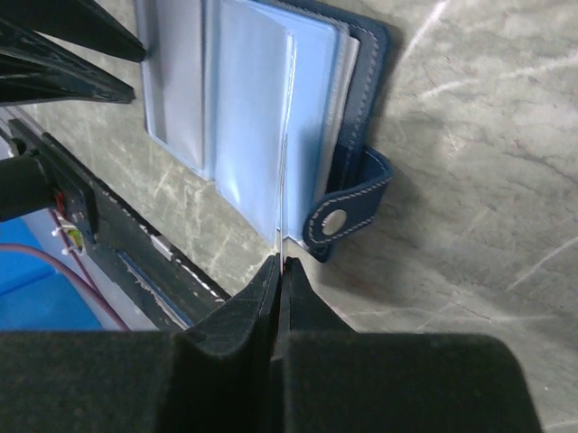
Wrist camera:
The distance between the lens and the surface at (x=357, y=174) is 154 millimetres.
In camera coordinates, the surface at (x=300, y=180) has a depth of 165 millimetres.
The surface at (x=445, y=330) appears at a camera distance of 155 millimetres.
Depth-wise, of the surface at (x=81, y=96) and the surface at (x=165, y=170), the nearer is the surface at (x=81, y=96).
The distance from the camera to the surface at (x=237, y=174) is 194 millimetres.
